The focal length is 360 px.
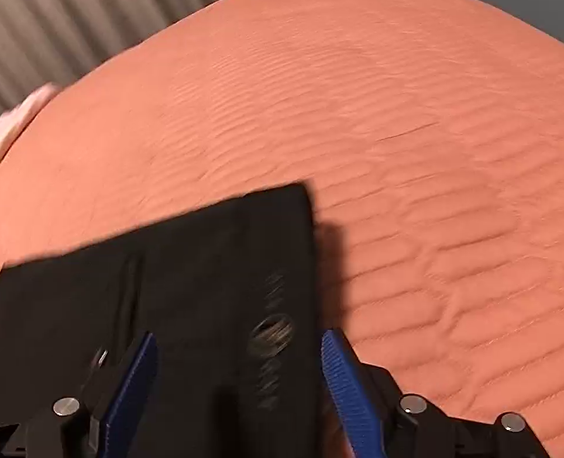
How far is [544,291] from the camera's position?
142mm

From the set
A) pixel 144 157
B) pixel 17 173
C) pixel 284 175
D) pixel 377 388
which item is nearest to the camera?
pixel 377 388

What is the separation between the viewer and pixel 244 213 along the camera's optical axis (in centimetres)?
19.1

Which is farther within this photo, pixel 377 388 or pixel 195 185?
pixel 195 185

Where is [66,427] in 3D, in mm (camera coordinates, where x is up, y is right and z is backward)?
(-45, -47, -61)

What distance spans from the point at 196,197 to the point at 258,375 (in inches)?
8.41

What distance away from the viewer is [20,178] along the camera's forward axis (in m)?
0.609

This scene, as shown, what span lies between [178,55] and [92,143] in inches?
11.04

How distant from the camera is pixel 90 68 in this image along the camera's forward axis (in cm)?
146.4

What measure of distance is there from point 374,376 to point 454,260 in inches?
4.33

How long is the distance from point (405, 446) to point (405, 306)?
110 millimetres

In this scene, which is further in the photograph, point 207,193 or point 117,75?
point 117,75

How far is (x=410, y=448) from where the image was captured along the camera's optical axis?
66mm

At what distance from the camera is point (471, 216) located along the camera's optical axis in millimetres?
192

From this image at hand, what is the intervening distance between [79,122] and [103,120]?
12.2 centimetres

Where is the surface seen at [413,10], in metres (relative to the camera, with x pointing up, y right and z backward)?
(0.332, 0.211, -0.458)

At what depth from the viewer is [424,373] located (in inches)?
5.80

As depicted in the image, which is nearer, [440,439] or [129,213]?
[440,439]

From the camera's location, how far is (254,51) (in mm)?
520

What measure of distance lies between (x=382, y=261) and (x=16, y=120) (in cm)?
123.5

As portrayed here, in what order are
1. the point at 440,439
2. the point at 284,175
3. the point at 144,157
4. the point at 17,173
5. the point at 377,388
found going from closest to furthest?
the point at 440,439 < the point at 377,388 < the point at 284,175 < the point at 144,157 < the point at 17,173

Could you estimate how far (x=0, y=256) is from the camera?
1.358 ft

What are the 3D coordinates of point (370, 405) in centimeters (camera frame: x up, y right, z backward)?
(-4.2, 2.3, -7.9)
